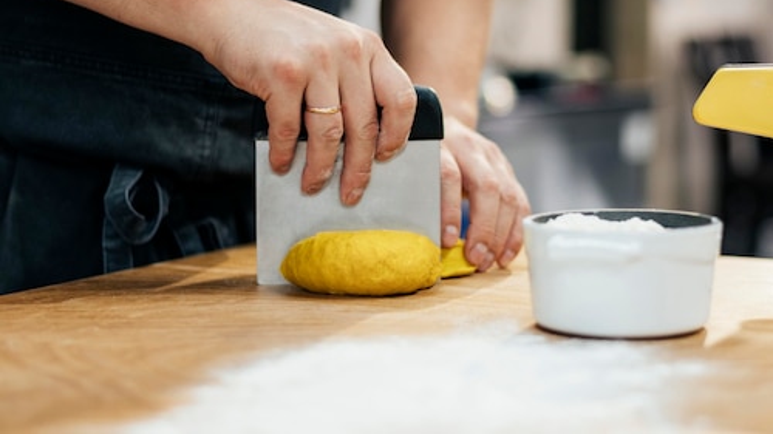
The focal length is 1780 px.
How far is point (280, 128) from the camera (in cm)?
125.8
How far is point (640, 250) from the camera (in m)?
1.11
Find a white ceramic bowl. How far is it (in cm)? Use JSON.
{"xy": [622, 274], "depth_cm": 111.7}
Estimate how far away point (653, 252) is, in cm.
111.7
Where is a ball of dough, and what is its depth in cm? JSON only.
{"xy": [364, 263], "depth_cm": 124.0}
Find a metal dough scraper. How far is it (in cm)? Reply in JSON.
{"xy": [376, 209], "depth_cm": 131.1}
